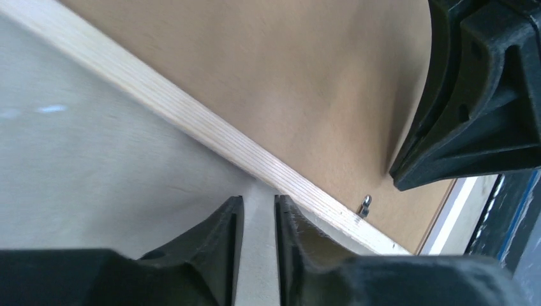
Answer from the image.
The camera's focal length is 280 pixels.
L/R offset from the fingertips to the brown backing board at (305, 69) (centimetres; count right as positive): +2.6
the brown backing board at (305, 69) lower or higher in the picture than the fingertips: higher
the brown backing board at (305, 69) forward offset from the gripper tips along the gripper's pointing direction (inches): 2.5
